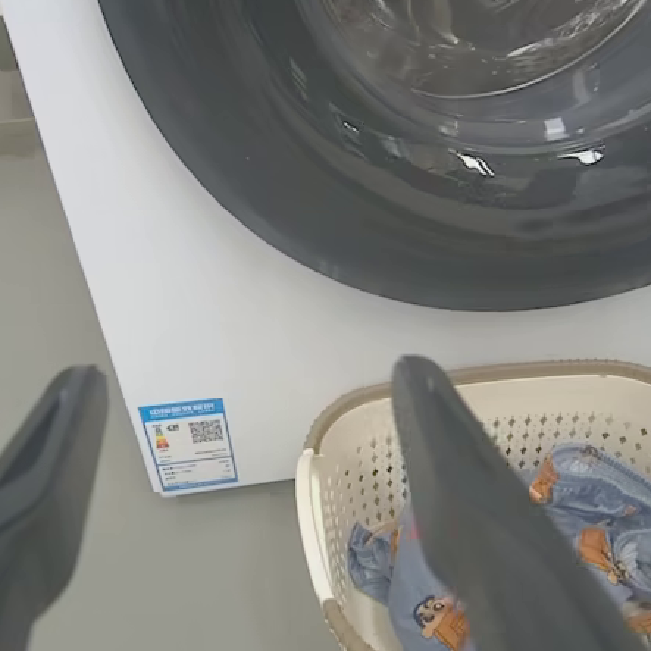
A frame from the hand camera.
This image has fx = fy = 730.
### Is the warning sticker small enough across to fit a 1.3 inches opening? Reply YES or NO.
NO

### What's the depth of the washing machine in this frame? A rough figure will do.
~18 inches

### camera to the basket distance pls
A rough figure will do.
~21 inches

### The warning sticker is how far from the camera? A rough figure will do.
~22 inches

